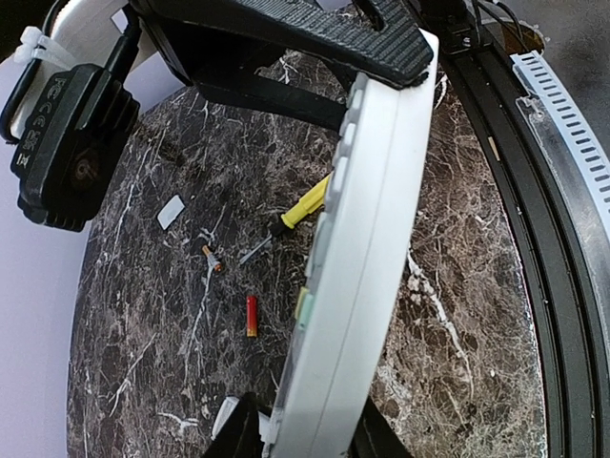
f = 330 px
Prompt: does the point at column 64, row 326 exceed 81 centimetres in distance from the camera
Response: no

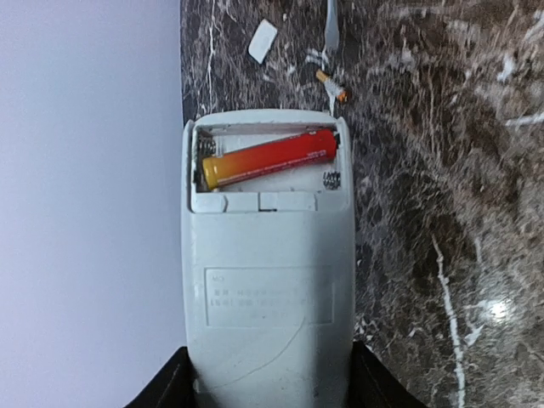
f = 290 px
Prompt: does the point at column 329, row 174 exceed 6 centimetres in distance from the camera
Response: yes

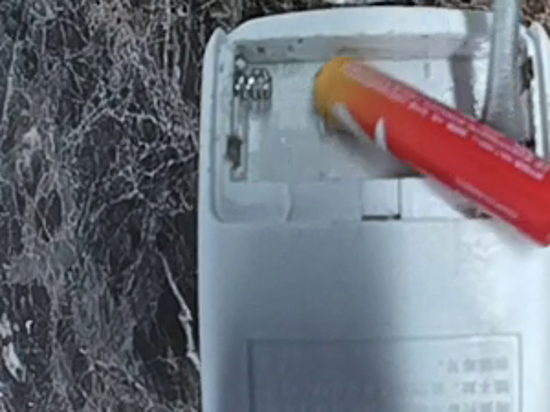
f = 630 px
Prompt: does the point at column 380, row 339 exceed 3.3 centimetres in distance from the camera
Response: yes

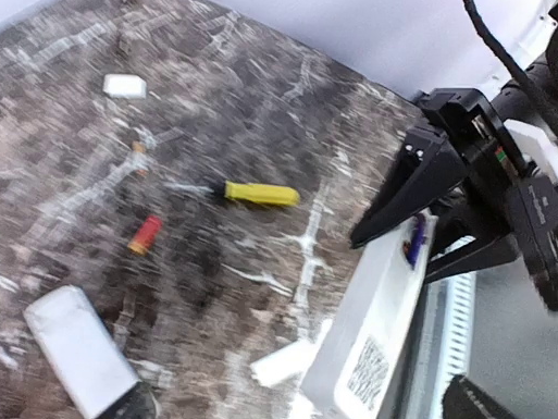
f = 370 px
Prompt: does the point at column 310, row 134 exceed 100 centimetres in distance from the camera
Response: no

